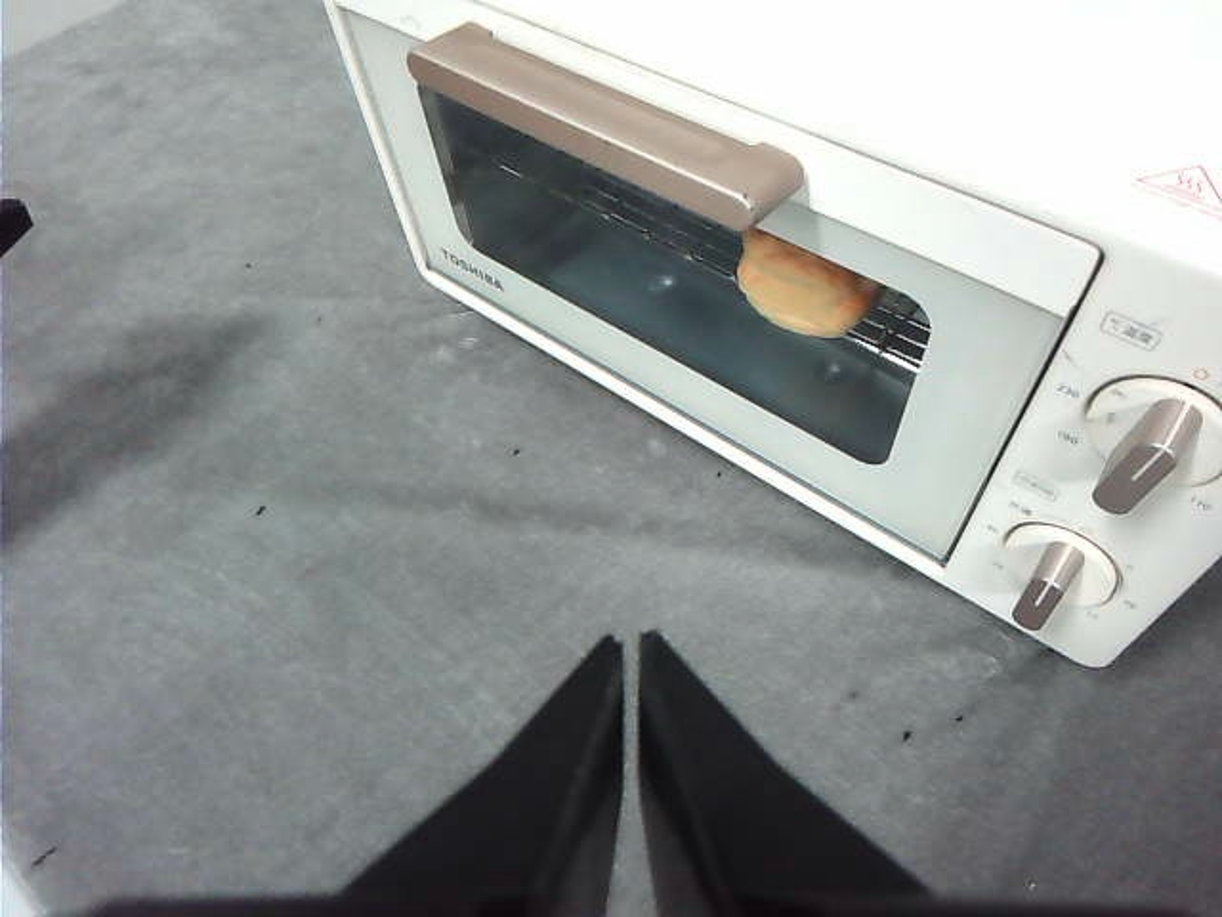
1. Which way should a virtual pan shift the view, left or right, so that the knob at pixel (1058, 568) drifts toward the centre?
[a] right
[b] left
a
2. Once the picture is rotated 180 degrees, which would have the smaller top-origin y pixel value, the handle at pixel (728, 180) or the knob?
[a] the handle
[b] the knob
b
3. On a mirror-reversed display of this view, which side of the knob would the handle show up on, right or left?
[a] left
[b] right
b
